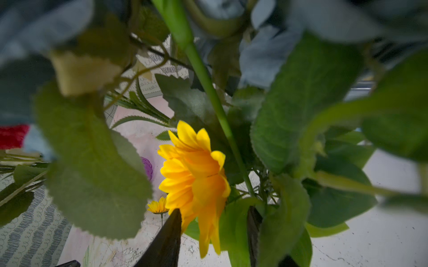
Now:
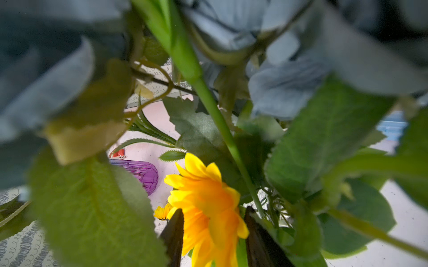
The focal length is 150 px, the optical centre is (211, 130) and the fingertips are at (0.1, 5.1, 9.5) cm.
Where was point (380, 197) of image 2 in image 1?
[362, 174]
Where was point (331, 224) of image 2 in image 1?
[316, 198]
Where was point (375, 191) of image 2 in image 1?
[358, 169]
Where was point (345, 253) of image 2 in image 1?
[328, 228]
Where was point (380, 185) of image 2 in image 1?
[363, 163]
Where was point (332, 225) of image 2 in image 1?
[316, 198]
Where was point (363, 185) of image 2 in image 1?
[346, 163]
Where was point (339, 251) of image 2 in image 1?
[323, 225]
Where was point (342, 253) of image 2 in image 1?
[326, 228]
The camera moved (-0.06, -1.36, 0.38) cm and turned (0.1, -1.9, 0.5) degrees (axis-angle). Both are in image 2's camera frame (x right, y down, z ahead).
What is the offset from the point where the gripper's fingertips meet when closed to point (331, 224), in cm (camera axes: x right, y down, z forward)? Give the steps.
Match in image 1: (316, 198)
Lens distortion: small
Without the rotation = (316, 198) rotated by (-0.1, 1.9, -0.5) degrees = (324, 199)
Shift in y = 199 − 224 = -25 px
Pixels from centre = 199 − 130 = 69 px
Depth = (focal length × move down − pixels from centre × move ahead) / shift = (150 × (-1.36) − 69 × 0.38) / (-25) = (-204 − 26.22) / (-25) = -230.22 / (-25) = 9.2 cm
Right of the camera ≈ 7.4 cm
Down from the camera ≈ 5.4 cm
From the fingertips = (right, down, depth) − fingertips = (7.4, 5.4, 9.2) − (0.1, 5.1, 9.5) = (7.3, 0.3, -0.3) cm
Between the fingers? no
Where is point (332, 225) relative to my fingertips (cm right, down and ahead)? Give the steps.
Match in image 1: (316, 198)
Lens distortion: small
Without the rotation = (316, 198) rotated by (-0.1, 1.9, -0.5) degrees = (324, 199)
Shift in y = 199 − 225 = -26 px
Pixels from centre = 199 − 130 = 69 px
Depth = (focal length × move down − pixels from centre × move ahead) / shift = (150 × (-1.36) − 69 × 0.38) / (-26) = (-204 − 26.22) / (-26) = -230.22 / (-26) = 8.9 cm
Right of the camera ≈ 7.1 cm
Down from the camera ≈ 5.2 cm
From the fingertips = (right, down, depth) − fingertips = (7.1, 5.2, 8.9) − (0.1, 5.1, 9.5) = (7.0, 0.1, -0.6) cm
Between the fingers? no
